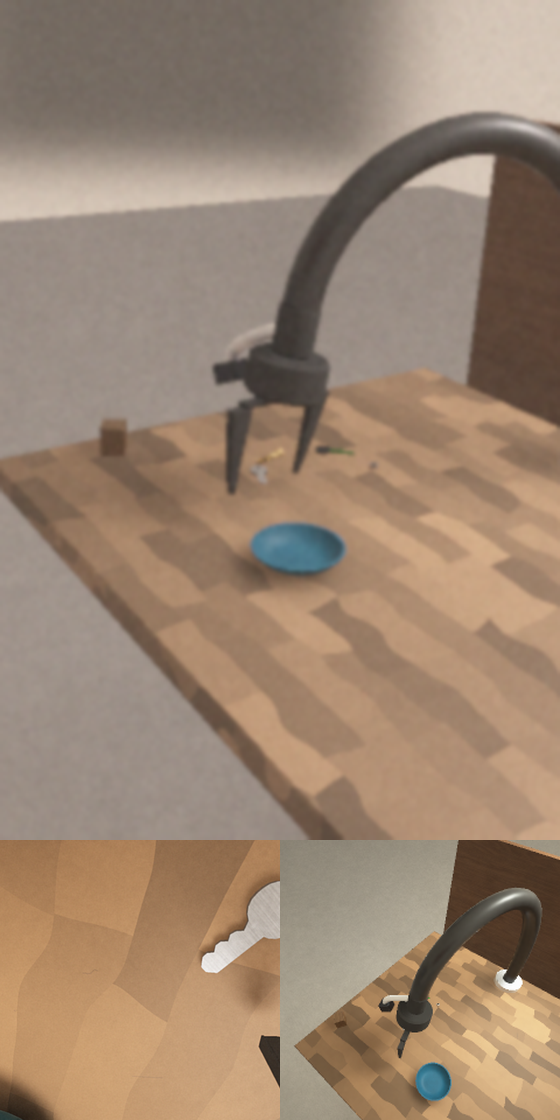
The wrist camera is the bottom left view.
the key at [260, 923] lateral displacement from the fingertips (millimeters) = right: 51
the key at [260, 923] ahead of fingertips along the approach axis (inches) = 0.5
